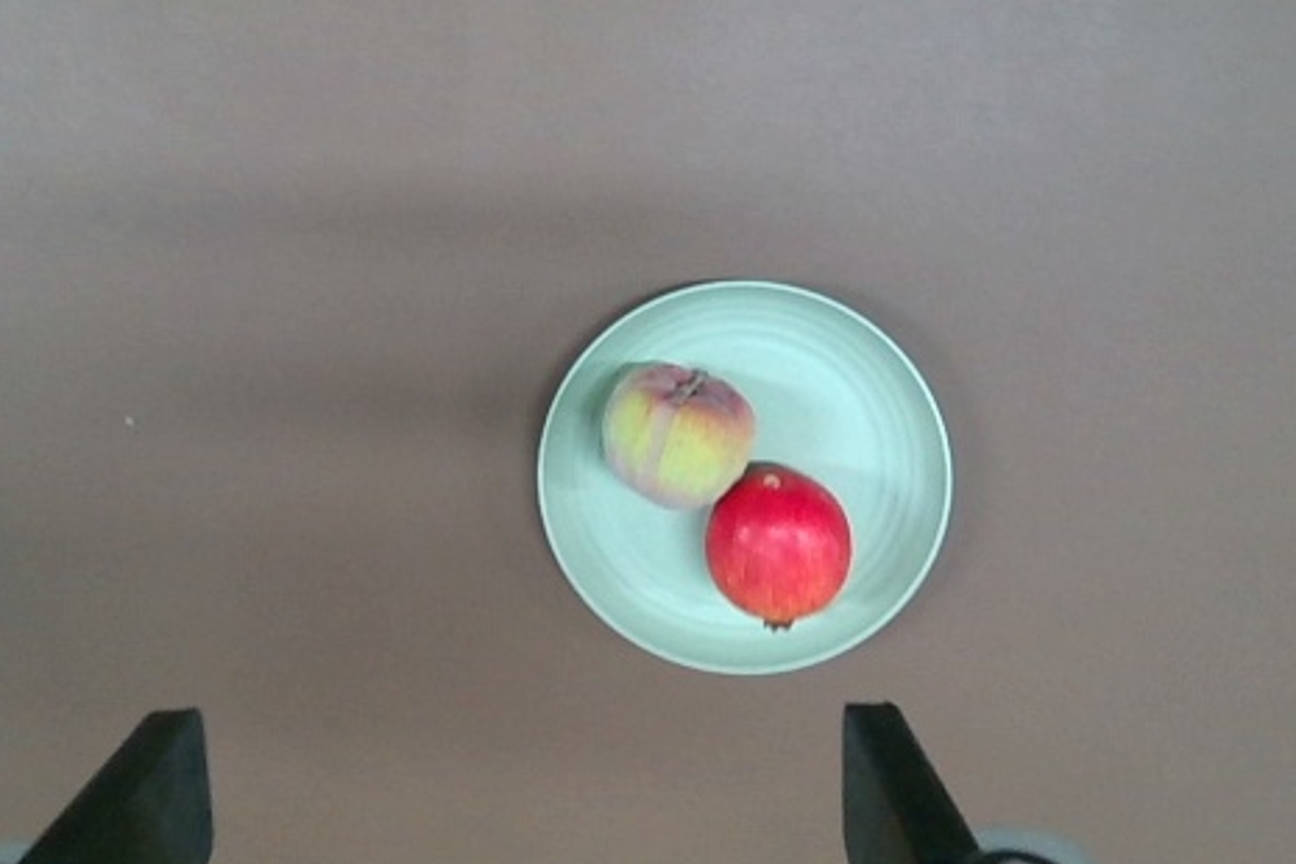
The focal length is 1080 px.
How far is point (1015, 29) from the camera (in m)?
0.551
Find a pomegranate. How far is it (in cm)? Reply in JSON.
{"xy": [778, 533], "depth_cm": 54.7}
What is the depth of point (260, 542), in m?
0.655
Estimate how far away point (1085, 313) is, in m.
0.572
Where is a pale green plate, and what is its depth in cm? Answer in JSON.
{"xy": [848, 411], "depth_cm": 59.4}
